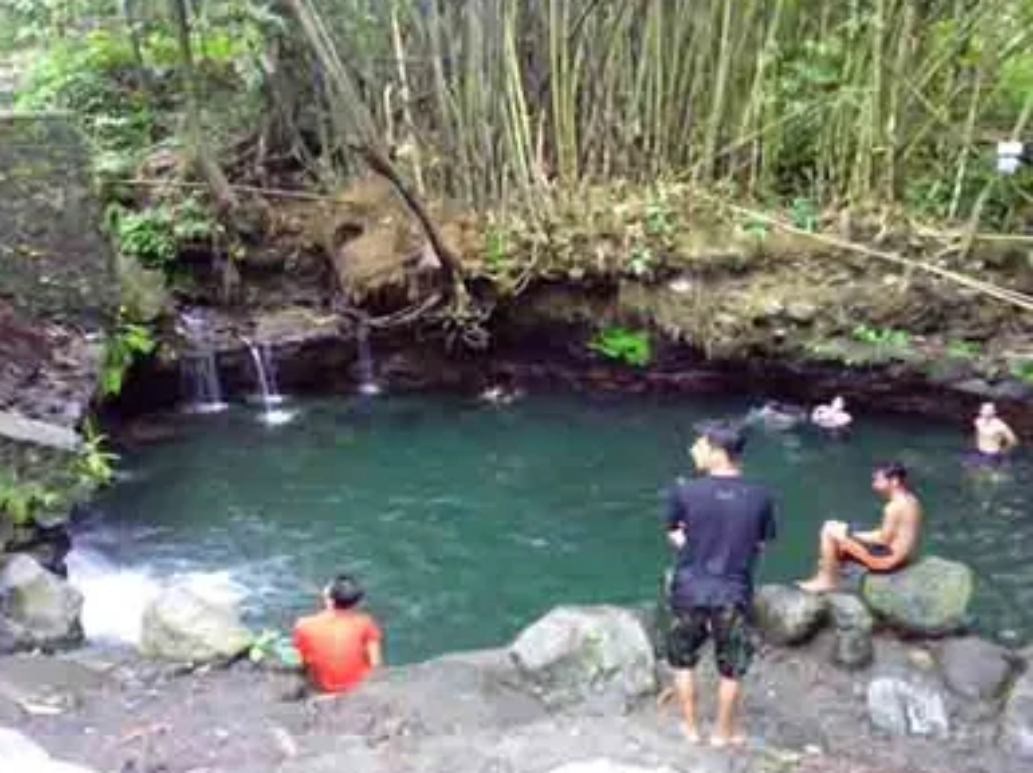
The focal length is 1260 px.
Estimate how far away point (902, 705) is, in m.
5.250
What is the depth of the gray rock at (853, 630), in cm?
562.5
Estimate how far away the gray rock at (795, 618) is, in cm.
568.0
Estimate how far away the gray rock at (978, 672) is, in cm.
545.3
